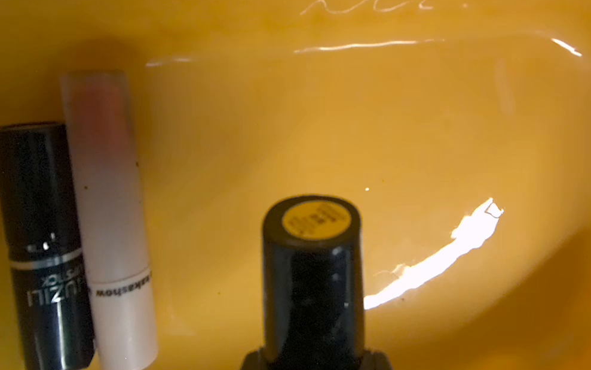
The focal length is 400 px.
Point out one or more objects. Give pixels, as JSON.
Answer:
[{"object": "black lipstick", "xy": [311, 288]}]

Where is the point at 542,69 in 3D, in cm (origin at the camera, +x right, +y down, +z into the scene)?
(9.5, -4.1, 14.2)

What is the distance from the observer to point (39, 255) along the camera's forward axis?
0.432ft

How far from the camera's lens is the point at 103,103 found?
124mm

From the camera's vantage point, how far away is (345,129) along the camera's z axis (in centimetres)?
14.3

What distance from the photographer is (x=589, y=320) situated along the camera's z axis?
16.8 cm

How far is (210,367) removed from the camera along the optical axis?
6.49 inches

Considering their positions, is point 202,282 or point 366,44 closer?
point 366,44

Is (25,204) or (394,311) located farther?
(394,311)

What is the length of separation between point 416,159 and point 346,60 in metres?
0.04

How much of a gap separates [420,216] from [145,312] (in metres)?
0.10

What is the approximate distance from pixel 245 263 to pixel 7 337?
74 mm

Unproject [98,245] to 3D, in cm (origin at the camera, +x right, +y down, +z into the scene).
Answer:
(-5.9, 1.6, 13.2)

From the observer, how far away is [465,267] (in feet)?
0.53

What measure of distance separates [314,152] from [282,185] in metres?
0.02

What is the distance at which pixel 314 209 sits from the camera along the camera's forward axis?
0.07 meters

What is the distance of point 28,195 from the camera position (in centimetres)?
12.7
